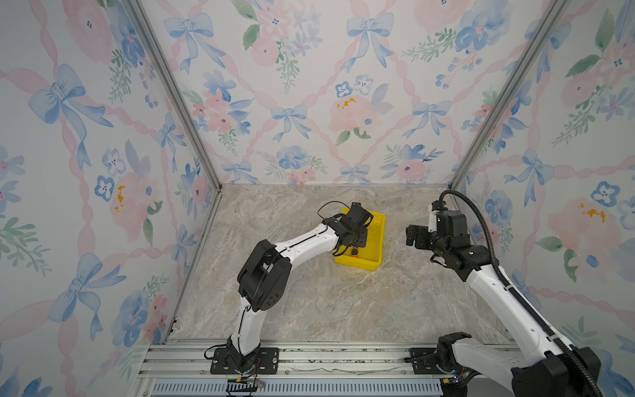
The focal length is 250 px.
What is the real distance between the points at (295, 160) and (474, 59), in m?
0.760
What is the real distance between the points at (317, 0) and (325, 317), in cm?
98.4
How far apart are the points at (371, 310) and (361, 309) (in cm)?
3.6
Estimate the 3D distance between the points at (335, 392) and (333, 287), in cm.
30.9
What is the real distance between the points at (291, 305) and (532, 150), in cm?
96.0
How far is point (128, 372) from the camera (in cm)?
69.9
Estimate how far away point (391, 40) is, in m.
0.790
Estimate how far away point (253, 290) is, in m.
0.517
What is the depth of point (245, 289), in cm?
53.0
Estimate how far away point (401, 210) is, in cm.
112.7
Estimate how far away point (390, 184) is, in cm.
124.0
